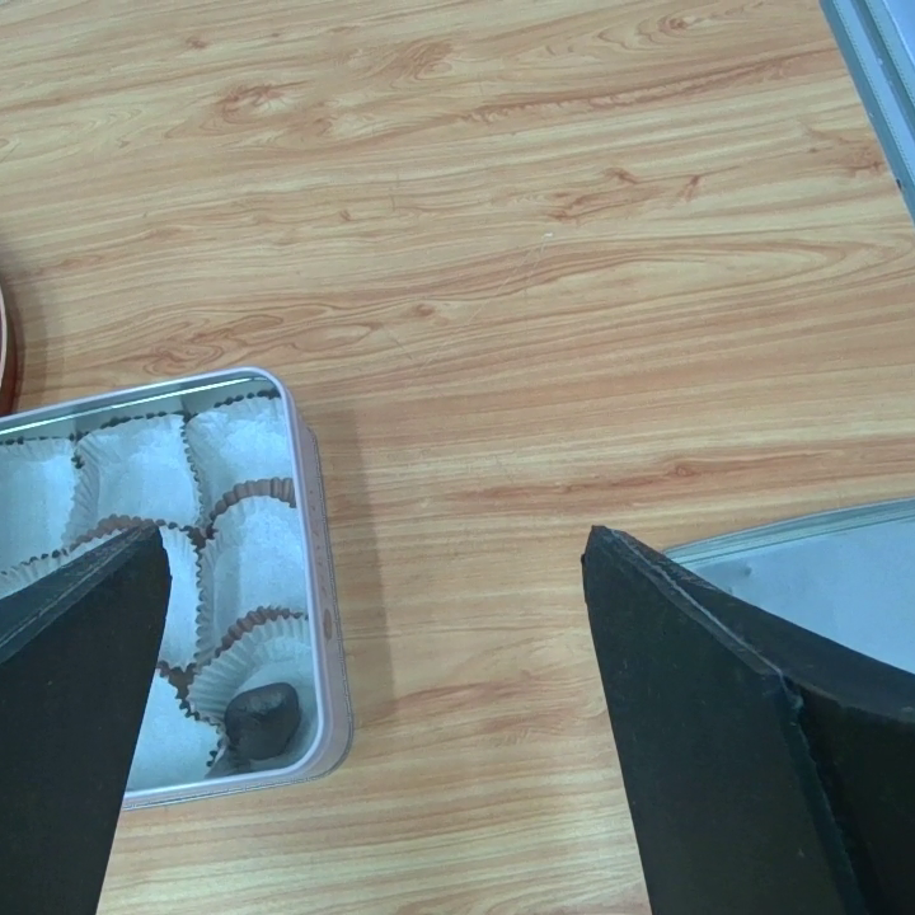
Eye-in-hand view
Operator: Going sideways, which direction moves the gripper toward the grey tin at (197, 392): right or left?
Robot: left
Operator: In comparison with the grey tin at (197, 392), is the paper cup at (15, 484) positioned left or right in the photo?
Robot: left
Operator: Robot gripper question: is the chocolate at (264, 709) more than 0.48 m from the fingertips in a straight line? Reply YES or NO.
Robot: NO
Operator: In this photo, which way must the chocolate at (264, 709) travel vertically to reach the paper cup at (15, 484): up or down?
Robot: up
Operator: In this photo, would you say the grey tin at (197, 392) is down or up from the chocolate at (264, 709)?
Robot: up
